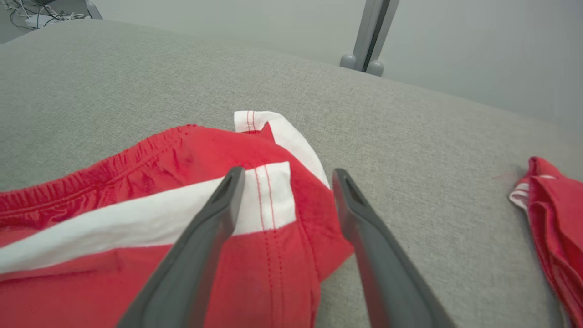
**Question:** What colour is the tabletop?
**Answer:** The tabletop is grey.

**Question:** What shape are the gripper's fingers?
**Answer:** Long and narrow

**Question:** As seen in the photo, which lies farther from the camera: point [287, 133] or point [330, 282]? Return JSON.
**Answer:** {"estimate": "point [287, 133]"}

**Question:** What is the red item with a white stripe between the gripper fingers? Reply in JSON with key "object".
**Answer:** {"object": "garment"}

